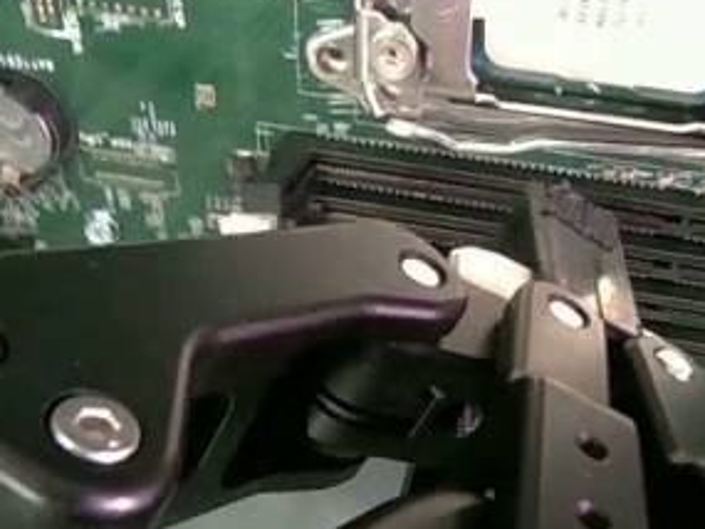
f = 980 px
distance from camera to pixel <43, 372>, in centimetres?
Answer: ~8 centimetres
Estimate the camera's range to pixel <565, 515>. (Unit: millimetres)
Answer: ~80 millimetres
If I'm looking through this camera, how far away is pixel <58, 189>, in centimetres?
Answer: ~22 centimetres
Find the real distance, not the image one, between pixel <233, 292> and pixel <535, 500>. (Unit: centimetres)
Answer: ~4 centimetres
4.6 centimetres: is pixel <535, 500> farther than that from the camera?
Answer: Yes
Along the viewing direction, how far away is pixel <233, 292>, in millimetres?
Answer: ~96 millimetres
